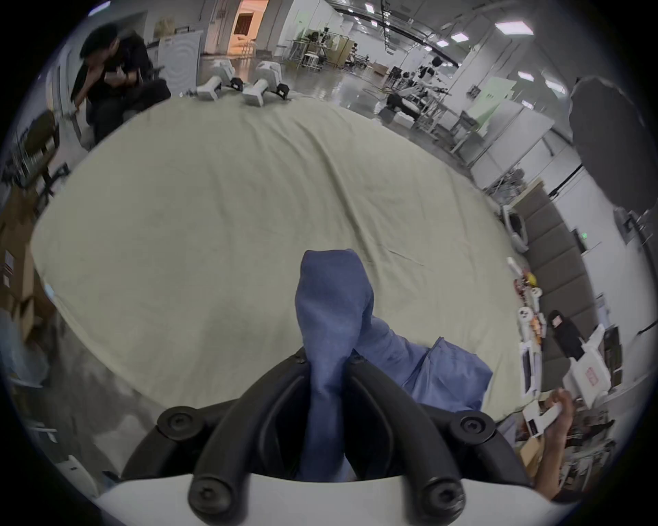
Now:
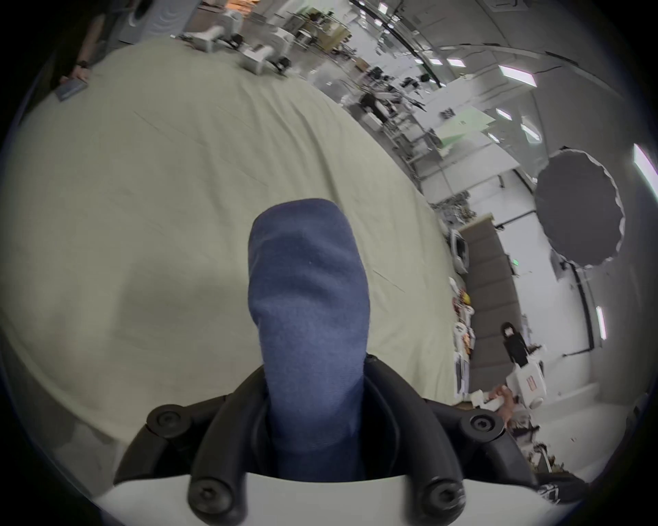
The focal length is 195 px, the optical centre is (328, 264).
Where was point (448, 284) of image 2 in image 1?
[507, 265]
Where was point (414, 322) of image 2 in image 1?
[455, 307]
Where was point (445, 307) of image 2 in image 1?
[503, 291]
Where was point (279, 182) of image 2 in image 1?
[279, 185]
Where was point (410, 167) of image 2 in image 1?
[455, 156]
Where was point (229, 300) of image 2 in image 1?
[228, 278]
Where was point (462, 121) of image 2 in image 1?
[488, 94]
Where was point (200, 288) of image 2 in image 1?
[207, 270]
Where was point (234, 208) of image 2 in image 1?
[238, 211]
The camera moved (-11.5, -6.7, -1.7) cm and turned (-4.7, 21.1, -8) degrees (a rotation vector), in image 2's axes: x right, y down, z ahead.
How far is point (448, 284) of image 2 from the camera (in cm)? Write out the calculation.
Same point in image 1: (507, 265)
Lens distortion: too large to triangulate
Estimated depth ≈ 86.1 cm
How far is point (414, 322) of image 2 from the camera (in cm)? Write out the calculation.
Same point in image 1: (455, 307)
Lens distortion: too large to triangulate
Estimated depth ≈ 49.3 cm
